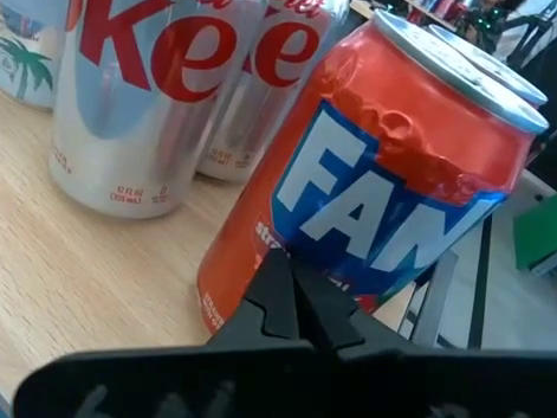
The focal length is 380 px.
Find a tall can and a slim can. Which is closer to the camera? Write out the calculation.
Tall can: at (390, 166), depth ≈ 8.8 cm
Slim can: at (304, 18), depth ≈ 16.4 cm
Comparison: 8.8 < 16.4
Closer to the camera: tall can
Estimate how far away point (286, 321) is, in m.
0.07
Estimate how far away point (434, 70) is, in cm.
8.6
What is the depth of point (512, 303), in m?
1.89
